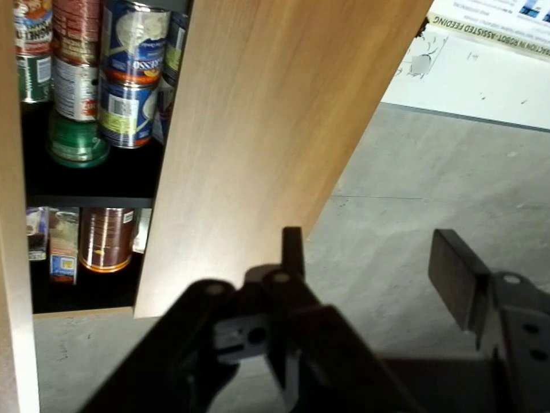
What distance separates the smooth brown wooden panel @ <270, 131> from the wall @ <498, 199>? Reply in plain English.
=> That's roughly 128.9 centimeters.
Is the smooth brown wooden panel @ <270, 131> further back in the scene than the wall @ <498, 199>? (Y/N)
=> N
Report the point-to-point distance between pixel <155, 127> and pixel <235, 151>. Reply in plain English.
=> About 12.6 centimeters apart.
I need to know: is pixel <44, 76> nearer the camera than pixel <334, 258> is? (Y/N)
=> Y
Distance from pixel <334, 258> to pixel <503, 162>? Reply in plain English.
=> About 69.6 centimeters apart.
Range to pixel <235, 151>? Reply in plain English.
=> Its depth is about 65.8 centimeters.
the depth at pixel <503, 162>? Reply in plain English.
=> Approximately 146.8 centimeters.
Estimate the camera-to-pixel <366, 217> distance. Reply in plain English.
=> Close to 145.9 centimeters.
